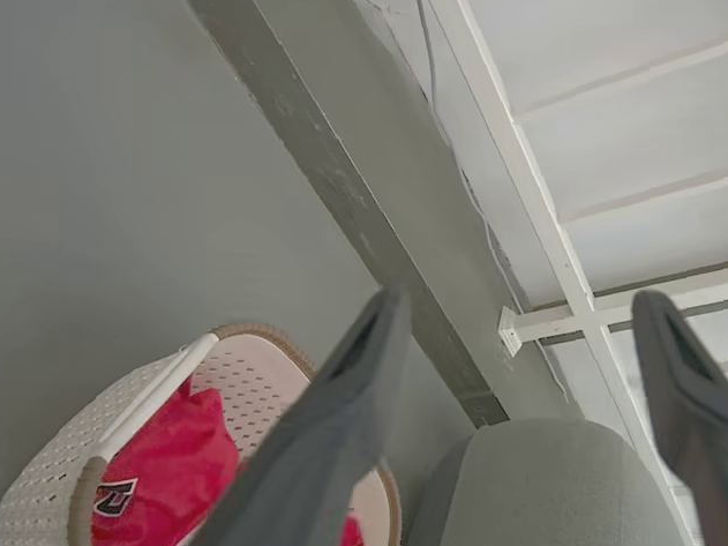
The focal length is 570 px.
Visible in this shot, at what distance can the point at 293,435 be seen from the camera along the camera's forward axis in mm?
79

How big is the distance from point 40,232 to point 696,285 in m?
0.884

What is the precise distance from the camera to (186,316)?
60.8 centimetres

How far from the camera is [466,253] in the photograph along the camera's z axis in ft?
3.290

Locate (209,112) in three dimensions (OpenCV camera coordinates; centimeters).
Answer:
(-17.2, -18.3, 69.9)

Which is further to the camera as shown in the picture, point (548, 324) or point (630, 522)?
point (548, 324)

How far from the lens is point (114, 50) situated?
619 millimetres

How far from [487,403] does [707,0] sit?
77.5cm

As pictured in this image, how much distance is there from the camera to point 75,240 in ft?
1.775

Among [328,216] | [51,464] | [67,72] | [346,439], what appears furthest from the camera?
[328,216]

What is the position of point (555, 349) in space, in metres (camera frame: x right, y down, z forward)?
(0.442, 0.180, 1.265)

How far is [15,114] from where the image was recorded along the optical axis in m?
0.528

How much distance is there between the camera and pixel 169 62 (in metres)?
0.669

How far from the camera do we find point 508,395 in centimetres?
100.1

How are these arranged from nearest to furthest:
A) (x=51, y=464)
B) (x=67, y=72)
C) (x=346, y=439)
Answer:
(x=346, y=439) → (x=51, y=464) → (x=67, y=72)

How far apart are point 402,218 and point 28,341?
483mm

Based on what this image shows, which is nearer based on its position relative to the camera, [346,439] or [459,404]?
[346,439]

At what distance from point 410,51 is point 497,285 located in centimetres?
45.9

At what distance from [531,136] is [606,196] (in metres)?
0.203

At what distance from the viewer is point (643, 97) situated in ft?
3.085

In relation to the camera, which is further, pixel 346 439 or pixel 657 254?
pixel 657 254

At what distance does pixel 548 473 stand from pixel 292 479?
0.669 m

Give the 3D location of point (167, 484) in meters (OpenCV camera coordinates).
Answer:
(-0.138, 0.152, 0.442)
